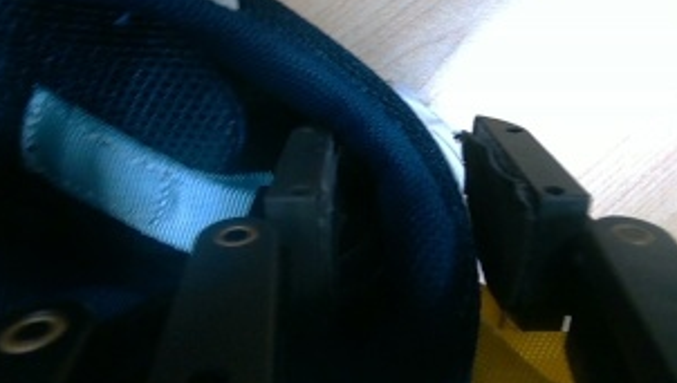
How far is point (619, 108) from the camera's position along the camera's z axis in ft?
0.541

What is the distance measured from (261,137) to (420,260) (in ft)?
0.205

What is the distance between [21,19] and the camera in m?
0.123

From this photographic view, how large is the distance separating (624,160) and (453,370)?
0.398ft

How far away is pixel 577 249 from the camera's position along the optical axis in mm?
75

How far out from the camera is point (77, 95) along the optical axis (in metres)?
0.132

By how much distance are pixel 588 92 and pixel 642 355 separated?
0.431 feet

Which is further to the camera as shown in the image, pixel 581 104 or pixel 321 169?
pixel 581 104

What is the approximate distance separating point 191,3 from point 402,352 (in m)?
0.085

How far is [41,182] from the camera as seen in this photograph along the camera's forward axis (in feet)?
0.475

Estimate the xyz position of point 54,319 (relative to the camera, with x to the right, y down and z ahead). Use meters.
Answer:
(-0.036, 0.016, 0.065)

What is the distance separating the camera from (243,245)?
0.076 meters

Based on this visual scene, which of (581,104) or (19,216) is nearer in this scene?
(19,216)

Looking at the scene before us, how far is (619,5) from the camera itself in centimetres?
15.7

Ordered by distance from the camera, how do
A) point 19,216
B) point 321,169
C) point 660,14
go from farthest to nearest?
1. point 660,14
2. point 19,216
3. point 321,169

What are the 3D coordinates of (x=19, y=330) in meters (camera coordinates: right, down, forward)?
(-0.040, 0.017, 0.063)

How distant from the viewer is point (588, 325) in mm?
70

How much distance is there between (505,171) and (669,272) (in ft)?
0.102

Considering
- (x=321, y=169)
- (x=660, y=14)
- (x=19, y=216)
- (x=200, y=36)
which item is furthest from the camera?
(x=660, y=14)

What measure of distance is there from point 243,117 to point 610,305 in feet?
0.327

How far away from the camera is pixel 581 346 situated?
0.072 m

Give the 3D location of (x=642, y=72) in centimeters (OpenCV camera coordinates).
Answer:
(10.8, -4.2, 16.3)
